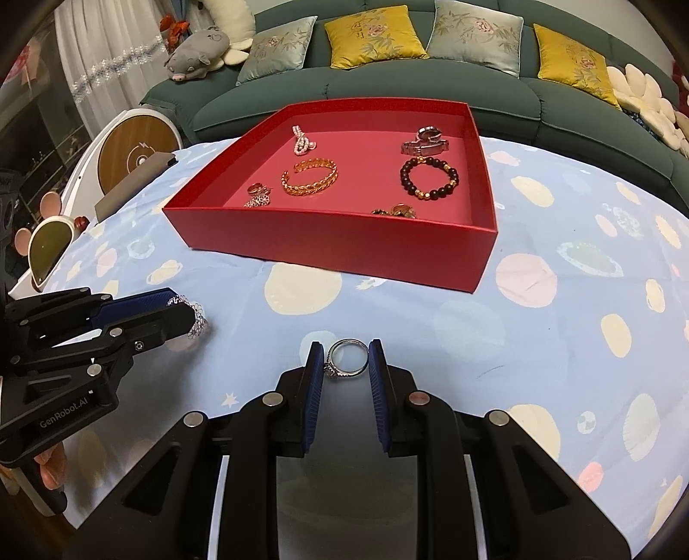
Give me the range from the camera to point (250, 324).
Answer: Point (250, 324) sits about 15.9 centimetres away.
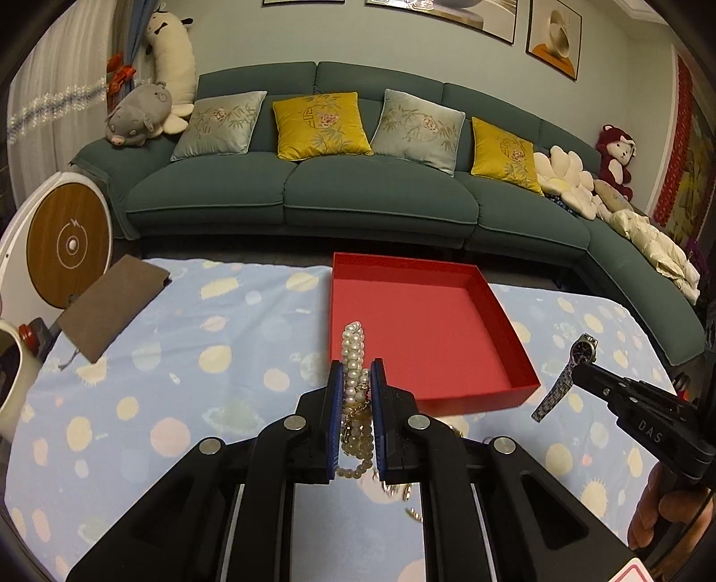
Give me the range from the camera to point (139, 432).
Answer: Point (139, 432) sits about 20.5 centimetres away.
